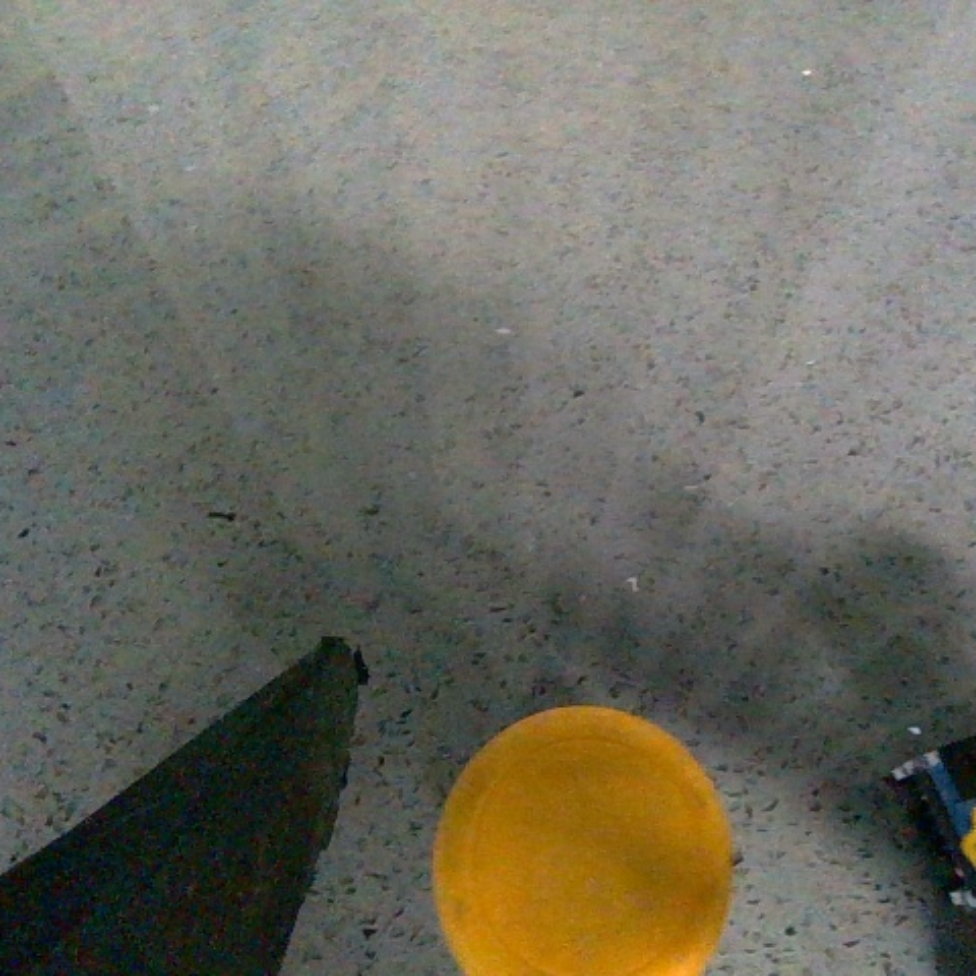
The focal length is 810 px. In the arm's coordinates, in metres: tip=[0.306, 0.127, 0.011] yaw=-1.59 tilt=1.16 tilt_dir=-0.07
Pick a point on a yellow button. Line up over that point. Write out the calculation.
Yellow button: at (582, 842)
Going straight down, the gripper lands at: (658, 704)
Offset right in the image ≈ -0.010 m
Offset up in the image ≈ -0.018 m
Image right, in the arm's axes = (cos(yaw), sin(yaw)) = (cos(-1.59), sin(-1.59)) = (-0.019, -1.000)
Image up, in the arm's axes = (-sin(yaw), cos(yaw)) = (1.000, -0.019)
Move = offset right × image right + offset up × image up = -0.010 × (-0.019, -1.000) + (-0.018) × (1.000, -0.019) = (-0.018, 0.010) m
Target = tip + move = (0.306, 0.127) + (-0.018, 0.010) = (0.288, 0.137) m
Length of the move = √((-0.018)² + 0.010²) = 0.021 m
Lined up to begin with (within 0.02 m)? 0.021 ≥ 0.02, so no
